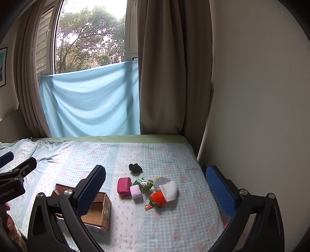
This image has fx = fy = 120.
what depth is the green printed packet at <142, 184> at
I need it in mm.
~557 mm
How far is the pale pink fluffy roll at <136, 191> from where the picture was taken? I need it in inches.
~20.7 in
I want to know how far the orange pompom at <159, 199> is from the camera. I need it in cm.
~48.1 cm
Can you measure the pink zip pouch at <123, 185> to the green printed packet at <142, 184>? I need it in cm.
~10.3 cm
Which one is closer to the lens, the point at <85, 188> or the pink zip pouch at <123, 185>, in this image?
the point at <85, 188>
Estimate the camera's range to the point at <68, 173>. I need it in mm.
~614 mm
